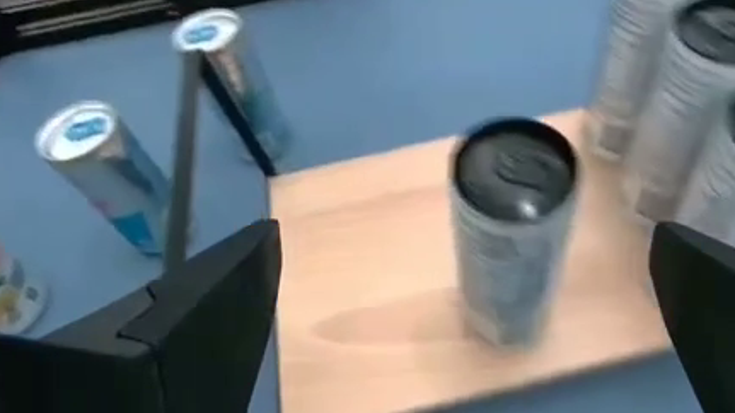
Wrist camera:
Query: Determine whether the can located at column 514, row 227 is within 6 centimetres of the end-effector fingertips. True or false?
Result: false
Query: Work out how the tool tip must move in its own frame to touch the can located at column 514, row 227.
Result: right by 2.7 centimetres, down by 4.9 centimetres, forward by 10.0 centimetres
